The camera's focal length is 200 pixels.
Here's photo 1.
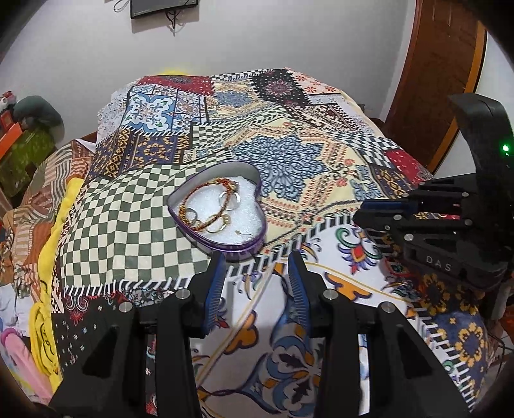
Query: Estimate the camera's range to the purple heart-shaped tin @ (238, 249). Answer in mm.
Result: Approximately 163 mm.
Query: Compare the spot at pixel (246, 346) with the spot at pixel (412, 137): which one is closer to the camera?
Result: The spot at pixel (246, 346).
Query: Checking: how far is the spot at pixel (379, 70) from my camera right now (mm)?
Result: Approximately 1279 mm.
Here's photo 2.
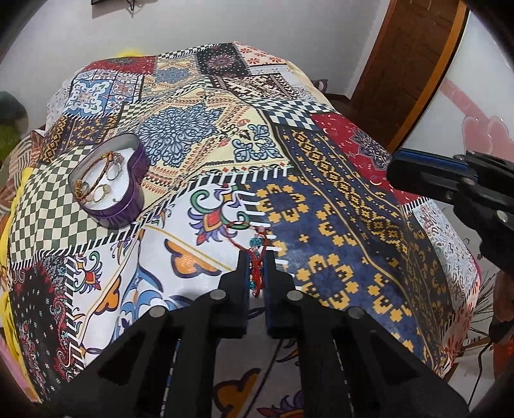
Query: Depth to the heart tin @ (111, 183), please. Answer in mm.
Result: Approximately 158 mm.
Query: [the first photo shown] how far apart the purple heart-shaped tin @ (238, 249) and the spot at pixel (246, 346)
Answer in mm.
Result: Approximately 81 mm.
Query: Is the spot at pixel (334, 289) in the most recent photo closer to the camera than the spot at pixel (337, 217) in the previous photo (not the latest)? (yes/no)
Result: Yes.
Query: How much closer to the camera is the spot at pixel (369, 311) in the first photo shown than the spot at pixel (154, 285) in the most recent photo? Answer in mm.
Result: 44 mm.
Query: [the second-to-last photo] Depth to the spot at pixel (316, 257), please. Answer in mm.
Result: Approximately 150 mm.
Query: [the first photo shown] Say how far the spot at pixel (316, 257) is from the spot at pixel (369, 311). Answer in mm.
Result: Approximately 88 mm.
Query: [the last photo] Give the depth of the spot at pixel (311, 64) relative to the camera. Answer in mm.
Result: Approximately 1370 mm.
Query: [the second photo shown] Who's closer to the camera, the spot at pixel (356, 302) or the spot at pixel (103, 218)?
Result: The spot at pixel (356, 302).
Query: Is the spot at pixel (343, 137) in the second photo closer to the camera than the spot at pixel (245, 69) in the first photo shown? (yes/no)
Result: Yes.
